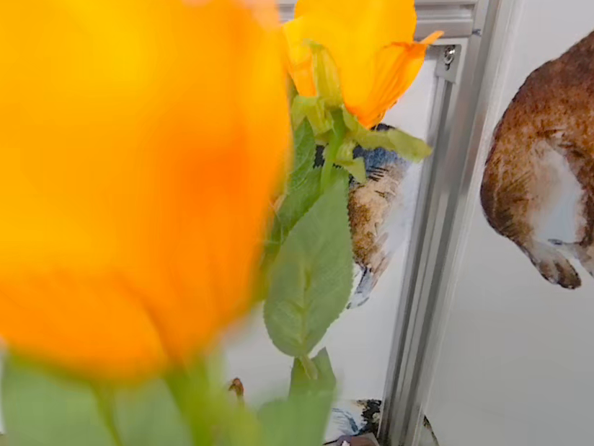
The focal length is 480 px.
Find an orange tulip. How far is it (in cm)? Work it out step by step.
Pixel: (355, 8)
Endpoints: (298, 0), (418, 71)
Apparent span = sqrt((418 - 298)**2 + (71 - 0)**2) = 139 px
Real span ~ 5.4 cm
Depth = focal length * real span / apparent span = 480 * 5.4 / 139 = 18.6 cm
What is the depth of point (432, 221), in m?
0.426
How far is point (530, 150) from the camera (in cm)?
33.9
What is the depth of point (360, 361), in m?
0.525
